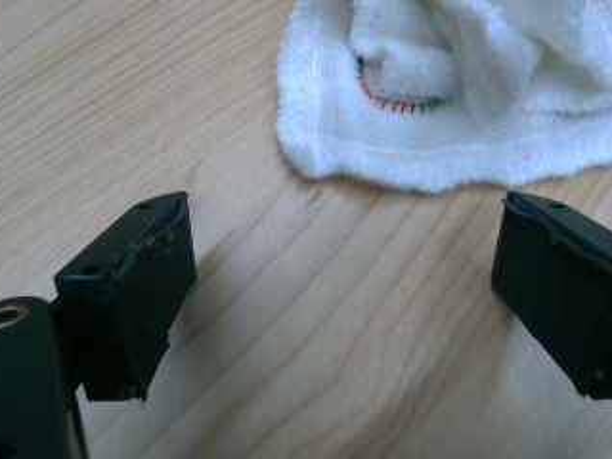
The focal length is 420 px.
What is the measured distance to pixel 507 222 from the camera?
0.272ft

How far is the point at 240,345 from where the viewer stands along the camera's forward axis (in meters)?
0.095

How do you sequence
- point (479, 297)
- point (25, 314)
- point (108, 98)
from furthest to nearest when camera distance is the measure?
point (108, 98), point (479, 297), point (25, 314)

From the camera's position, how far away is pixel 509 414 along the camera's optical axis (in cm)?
8.8

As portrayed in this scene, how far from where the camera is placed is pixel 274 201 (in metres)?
0.111

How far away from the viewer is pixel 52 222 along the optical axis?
0.109 m

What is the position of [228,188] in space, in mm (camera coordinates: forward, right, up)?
(113, -21, 11)

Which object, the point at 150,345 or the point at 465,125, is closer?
the point at 150,345

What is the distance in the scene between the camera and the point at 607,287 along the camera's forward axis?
6.2 cm

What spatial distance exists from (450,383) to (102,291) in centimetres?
7.3

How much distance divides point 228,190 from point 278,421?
0.193ft

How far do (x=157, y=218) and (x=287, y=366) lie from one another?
0.043 m

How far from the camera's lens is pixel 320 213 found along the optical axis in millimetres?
109

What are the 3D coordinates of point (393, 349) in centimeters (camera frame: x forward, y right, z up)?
(9.4, 2.0, -2.7)

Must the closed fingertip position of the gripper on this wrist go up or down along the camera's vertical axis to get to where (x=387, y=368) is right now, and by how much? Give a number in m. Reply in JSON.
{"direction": "down", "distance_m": 0.036}

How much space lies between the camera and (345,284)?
10.1 centimetres

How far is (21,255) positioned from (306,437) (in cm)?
8.3

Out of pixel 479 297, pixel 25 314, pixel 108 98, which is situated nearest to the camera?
pixel 25 314

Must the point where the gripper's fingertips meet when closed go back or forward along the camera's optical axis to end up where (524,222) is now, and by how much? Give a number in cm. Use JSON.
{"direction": "back", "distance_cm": 2.9}

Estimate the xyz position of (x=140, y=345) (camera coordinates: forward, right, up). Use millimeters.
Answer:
(68, -27, -19)

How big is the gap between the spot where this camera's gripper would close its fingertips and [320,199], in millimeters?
6

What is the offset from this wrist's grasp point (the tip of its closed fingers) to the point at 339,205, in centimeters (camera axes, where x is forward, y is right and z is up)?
(0.2, 0.2, 0.2)

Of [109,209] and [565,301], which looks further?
[109,209]

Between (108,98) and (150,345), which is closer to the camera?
(150,345)

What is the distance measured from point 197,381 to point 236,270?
2.7cm

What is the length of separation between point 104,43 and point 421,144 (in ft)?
0.353

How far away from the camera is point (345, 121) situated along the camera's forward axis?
11.9 centimetres
